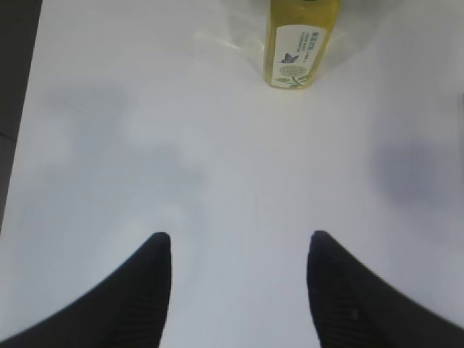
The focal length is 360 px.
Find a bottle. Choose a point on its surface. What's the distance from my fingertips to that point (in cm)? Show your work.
Where the fingertips would meet: pixel (238, 257), depth ≈ 12.0 cm
Bottle: pixel (299, 44), depth ≈ 33.5 cm
Forward = object depth - fingertip depth = 33.5 - 12.0 = 21.5 cm
Right of the fingertips ≈ 6.1 cm
Down from the fingertips ≈ -14.2 cm
Distance = √(forward² + right² + down²) = √(21.5² + 6.1² + (-14.2)²) = 26.5 cm
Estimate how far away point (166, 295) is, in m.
0.11
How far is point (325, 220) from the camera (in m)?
0.39
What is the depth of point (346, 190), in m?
0.40
